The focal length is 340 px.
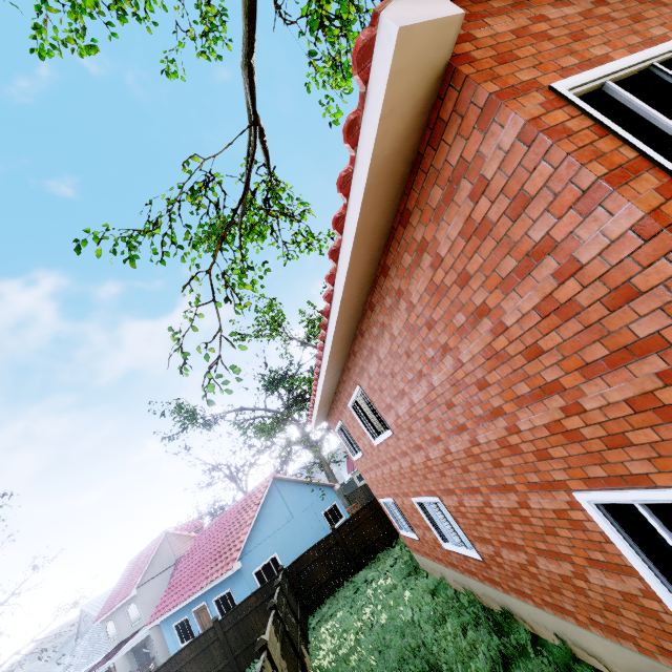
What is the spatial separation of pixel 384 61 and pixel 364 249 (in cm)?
207

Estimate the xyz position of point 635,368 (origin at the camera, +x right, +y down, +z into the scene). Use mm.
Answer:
(2260, 241, 2533)

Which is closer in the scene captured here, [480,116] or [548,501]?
[480,116]

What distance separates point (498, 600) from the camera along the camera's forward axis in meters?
7.27

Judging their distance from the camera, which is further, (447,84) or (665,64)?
(665,64)

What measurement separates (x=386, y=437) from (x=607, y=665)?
16.1ft

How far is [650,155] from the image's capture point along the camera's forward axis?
229 cm

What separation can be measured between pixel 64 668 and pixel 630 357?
6765 centimetres

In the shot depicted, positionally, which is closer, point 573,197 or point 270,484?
point 573,197

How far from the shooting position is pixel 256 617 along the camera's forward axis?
50.3 ft

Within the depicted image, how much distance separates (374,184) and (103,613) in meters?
44.1

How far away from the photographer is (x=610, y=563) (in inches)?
148

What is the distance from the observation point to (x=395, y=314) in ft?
17.0

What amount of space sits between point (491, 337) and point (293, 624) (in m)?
13.5

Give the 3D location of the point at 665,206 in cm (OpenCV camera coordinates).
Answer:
(206, -81, 211)

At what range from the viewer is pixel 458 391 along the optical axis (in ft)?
15.4

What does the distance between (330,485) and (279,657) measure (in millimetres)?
19093

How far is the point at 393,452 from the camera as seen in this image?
8.52 meters

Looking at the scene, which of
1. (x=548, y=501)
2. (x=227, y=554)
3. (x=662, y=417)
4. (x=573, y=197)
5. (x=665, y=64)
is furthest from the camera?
(x=227, y=554)

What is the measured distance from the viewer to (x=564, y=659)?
5.41 m

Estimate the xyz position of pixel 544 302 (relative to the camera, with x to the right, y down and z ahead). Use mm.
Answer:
(1811, -287, 2920)

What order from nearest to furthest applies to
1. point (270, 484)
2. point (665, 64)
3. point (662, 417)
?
1. point (662, 417)
2. point (665, 64)
3. point (270, 484)

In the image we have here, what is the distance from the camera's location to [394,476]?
31.1 feet
